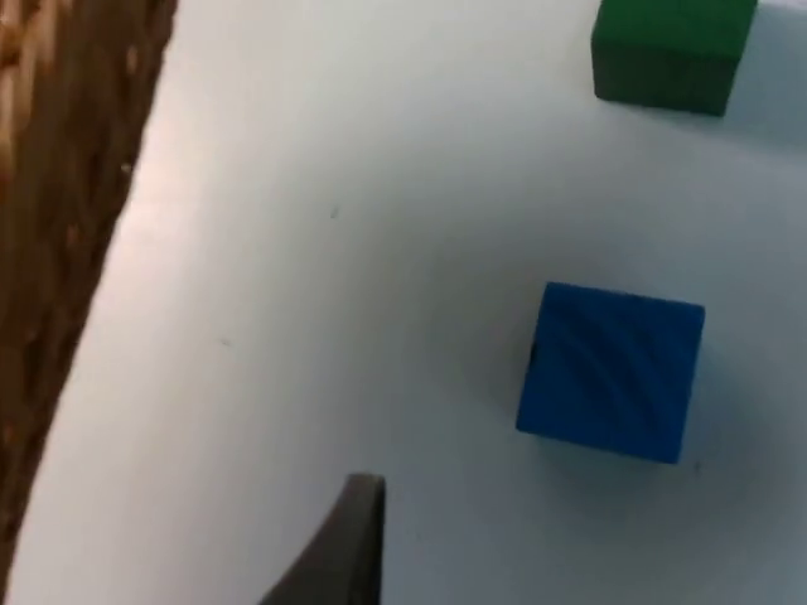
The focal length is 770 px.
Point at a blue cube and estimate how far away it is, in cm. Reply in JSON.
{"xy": [612, 371], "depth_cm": 23.7}
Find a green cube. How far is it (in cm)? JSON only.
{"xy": [675, 49], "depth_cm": 25.6}
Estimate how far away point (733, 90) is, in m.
0.29
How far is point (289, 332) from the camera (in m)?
0.32
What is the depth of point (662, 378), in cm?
23.2
